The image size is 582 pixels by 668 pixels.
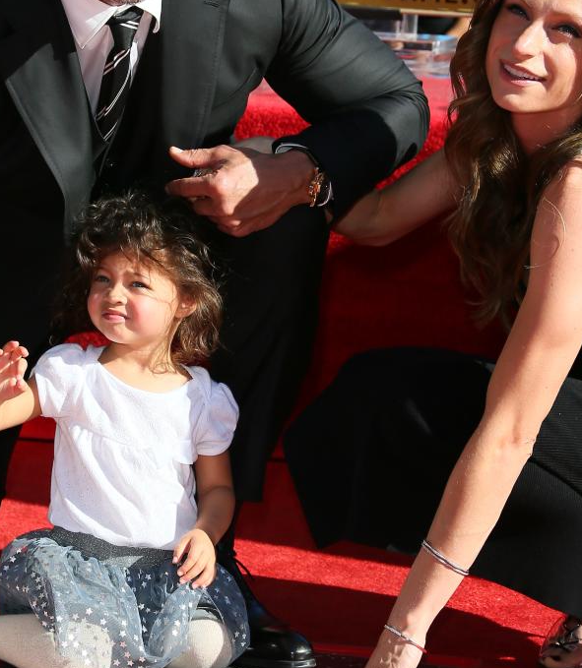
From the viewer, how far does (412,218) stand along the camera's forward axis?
106 inches

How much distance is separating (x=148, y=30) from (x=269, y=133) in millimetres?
774

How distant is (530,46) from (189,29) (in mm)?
553

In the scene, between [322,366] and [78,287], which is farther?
[322,366]

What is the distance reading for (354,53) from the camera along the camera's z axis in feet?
8.64

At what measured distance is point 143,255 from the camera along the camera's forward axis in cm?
229

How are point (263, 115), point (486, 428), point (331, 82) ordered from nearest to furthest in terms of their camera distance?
point (486, 428)
point (331, 82)
point (263, 115)

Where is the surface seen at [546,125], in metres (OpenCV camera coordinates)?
(0.40, -0.33, 2.33)

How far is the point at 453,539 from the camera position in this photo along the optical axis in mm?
2106

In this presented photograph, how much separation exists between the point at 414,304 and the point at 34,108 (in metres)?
1.15

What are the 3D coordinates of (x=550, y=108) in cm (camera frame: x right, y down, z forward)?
(40, -34, 228)

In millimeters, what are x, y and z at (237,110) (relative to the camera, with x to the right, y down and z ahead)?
(-91, -385, 2549)

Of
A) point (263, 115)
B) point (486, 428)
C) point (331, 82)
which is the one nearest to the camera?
point (486, 428)

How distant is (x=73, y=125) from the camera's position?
2.36 m

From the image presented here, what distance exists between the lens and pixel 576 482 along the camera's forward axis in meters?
2.29

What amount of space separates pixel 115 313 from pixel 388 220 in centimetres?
60

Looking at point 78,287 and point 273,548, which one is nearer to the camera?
point 78,287

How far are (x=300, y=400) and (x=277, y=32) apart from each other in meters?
1.05

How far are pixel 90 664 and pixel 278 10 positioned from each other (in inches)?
43.7

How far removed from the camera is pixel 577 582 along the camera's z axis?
2.26 meters

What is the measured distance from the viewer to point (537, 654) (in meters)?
2.48

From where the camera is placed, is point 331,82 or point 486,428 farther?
point 331,82

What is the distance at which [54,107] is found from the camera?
91.4 inches
